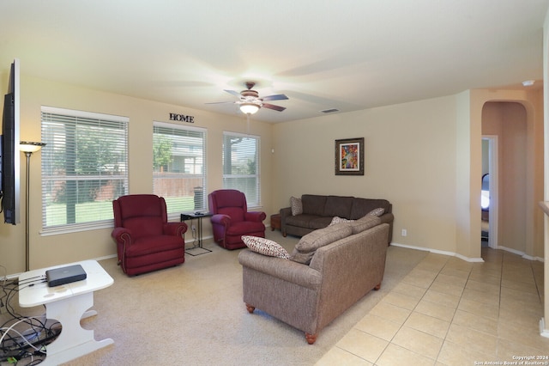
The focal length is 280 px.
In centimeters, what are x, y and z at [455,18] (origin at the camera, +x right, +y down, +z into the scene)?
(148, -134, 229)

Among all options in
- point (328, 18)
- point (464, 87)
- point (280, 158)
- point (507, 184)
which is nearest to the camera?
point (328, 18)

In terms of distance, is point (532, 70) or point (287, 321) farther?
point (532, 70)

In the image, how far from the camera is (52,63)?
320cm

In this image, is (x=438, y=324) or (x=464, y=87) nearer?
(x=438, y=324)

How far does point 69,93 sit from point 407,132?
5.45 m

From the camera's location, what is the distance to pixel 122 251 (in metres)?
3.68

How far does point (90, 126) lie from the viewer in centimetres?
427

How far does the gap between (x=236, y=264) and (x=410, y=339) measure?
257 cm

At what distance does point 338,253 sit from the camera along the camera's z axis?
2.34 meters

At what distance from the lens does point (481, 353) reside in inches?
83.1

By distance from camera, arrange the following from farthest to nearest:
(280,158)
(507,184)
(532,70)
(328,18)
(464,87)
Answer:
(280,158), (507,184), (464,87), (532,70), (328,18)

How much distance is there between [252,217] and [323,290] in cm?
335

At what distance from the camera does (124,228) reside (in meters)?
4.03

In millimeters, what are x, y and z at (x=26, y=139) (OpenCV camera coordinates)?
(-3273, -571, 3688)

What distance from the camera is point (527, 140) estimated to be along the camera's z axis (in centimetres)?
428

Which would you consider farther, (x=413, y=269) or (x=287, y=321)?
(x=413, y=269)

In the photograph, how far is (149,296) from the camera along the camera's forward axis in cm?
310

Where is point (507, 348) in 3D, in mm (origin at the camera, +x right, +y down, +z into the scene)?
(1808, 1282, 2172)

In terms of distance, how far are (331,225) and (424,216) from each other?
2.91 meters

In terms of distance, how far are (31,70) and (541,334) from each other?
593 centimetres

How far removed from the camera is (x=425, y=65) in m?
3.26

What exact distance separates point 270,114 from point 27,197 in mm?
4265
